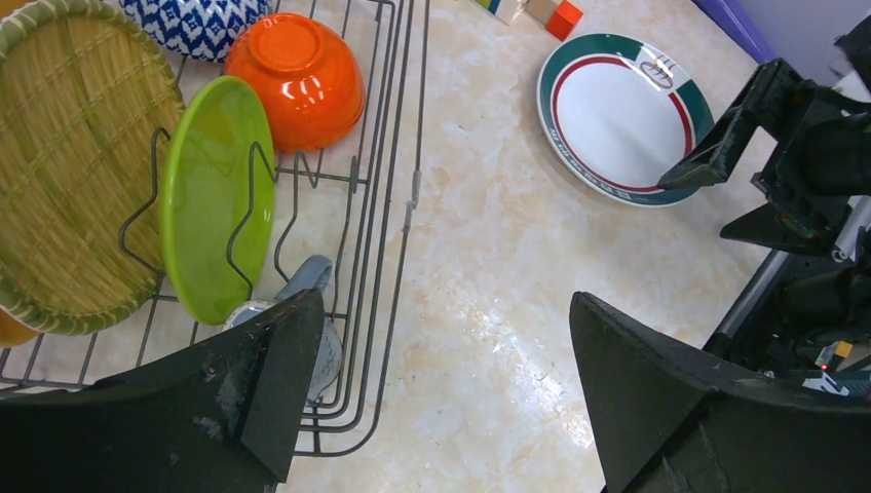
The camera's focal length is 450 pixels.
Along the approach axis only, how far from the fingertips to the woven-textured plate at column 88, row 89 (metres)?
Around 0.135 m forward.
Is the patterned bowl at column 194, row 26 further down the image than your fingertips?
No.
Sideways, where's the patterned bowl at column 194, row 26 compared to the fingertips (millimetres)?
186 mm left, approximately.
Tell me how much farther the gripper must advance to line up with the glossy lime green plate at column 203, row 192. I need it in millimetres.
92 mm forward.
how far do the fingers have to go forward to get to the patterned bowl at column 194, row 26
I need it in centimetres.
Around 25.5 cm forward.
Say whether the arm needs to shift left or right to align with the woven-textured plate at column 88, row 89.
Confirmed: left.
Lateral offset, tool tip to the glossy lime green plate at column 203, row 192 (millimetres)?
For the glossy lime green plate at column 203, row 192: 128 mm left.
